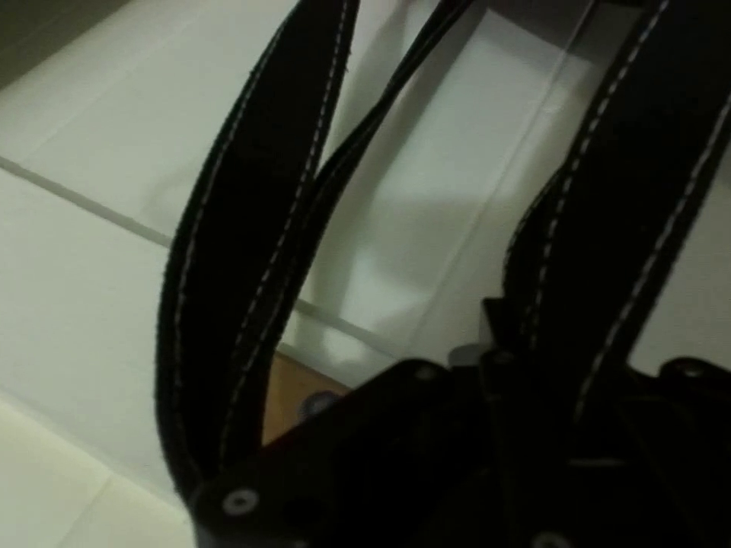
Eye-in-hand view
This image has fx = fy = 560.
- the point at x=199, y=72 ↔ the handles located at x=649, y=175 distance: 32 cm
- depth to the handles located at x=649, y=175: 10 cm
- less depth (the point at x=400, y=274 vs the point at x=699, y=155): The point at x=699, y=155
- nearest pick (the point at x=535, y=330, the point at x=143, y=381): The point at x=535, y=330
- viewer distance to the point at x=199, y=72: 36 cm
